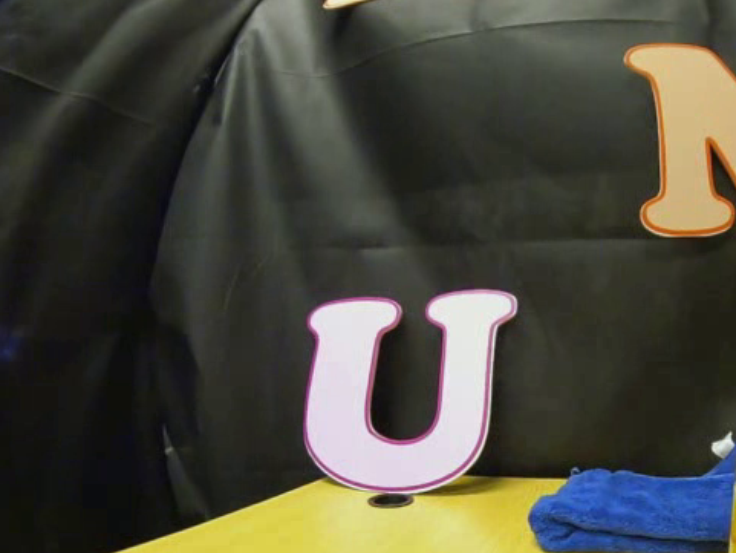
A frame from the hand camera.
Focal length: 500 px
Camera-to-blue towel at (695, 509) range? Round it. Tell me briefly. 11 inches, roughly.
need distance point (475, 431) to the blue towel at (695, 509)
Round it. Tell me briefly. 11 inches
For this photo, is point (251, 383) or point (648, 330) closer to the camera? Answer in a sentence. It's point (648, 330).
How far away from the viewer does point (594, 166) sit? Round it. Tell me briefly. Somewhere near 21 inches.
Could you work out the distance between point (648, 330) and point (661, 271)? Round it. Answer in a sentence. My estimate is 3 inches.
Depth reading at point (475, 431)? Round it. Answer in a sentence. The camera is 20 inches from point (475, 431).
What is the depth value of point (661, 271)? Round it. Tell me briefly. Somewhere near 19 inches.
